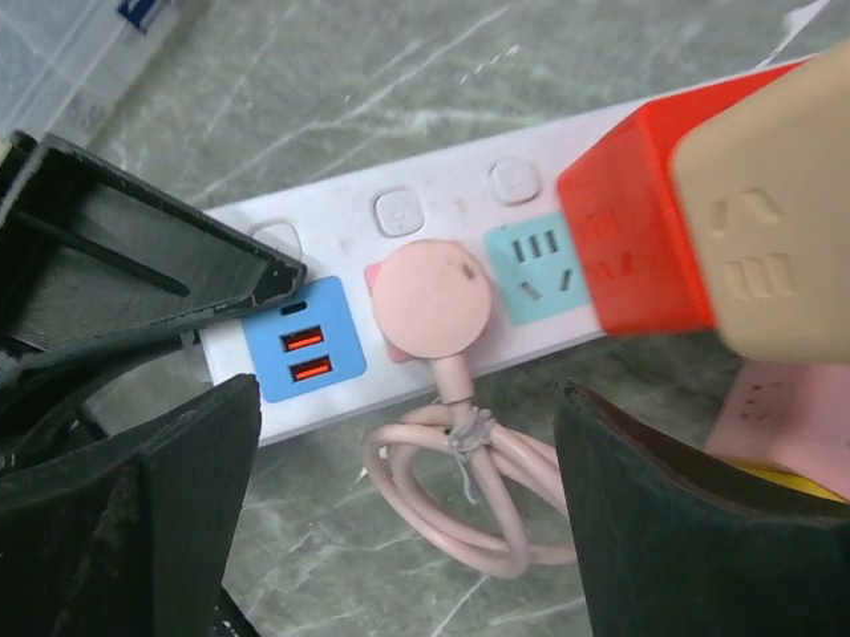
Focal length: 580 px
After turning the printed photo 360 degrees, which side of the red cube adapter is the long white power strip on, right or left?
Left
If the gripper sweeps from the far left of the camera view to the far right, does it pass the red cube adapter before or after passing its current position?
After
